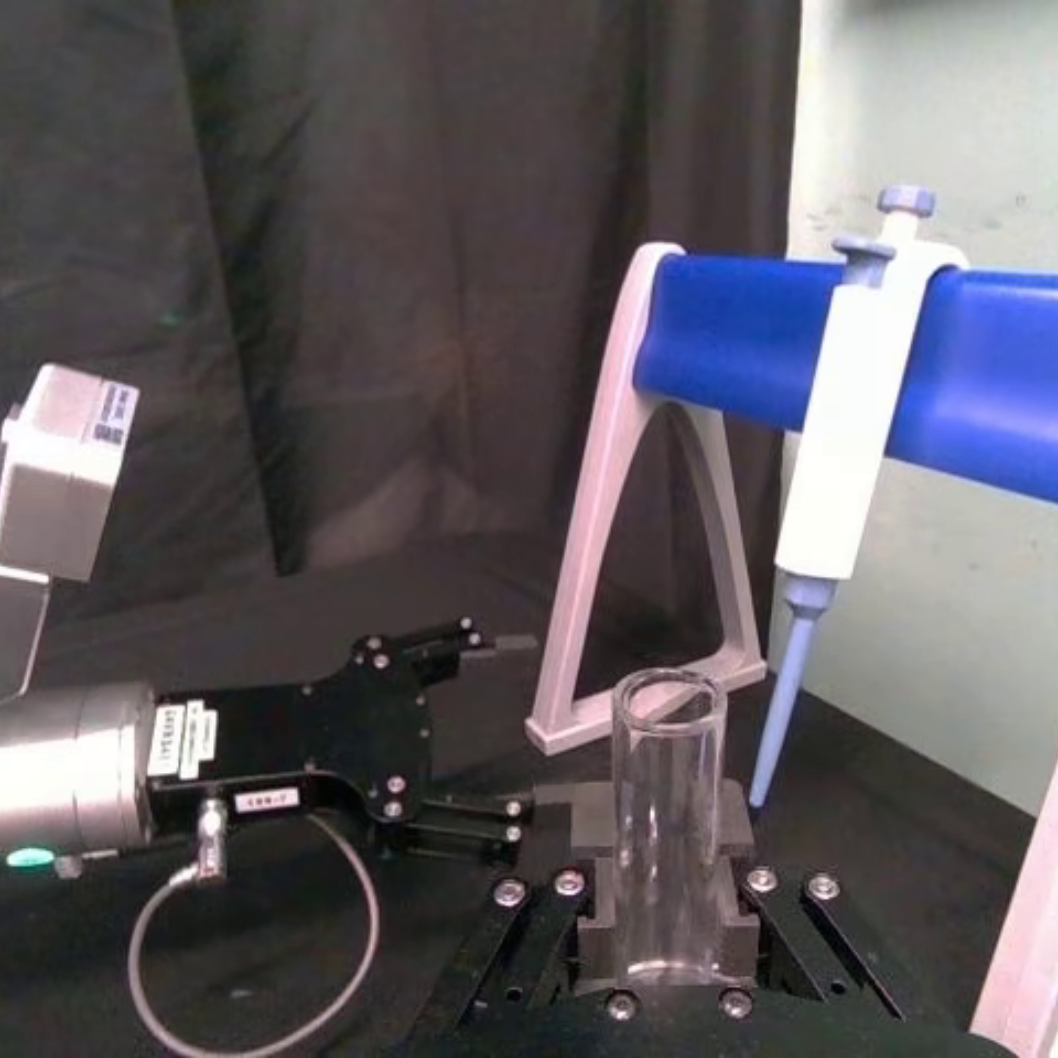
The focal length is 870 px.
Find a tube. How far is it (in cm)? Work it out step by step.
Pixel: (668, 772)
Opposite edges: (618, 827), (717, 827)
Apparent size = 717 - 618 = 99 px
Actual size: about 1.6 cm
Depth = focal length * actual size / apparent size = 870 * 1.6 / 99 = 14.1 cm
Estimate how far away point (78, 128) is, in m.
0.553
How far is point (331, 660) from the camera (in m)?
0.602
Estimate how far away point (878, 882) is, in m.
0.405
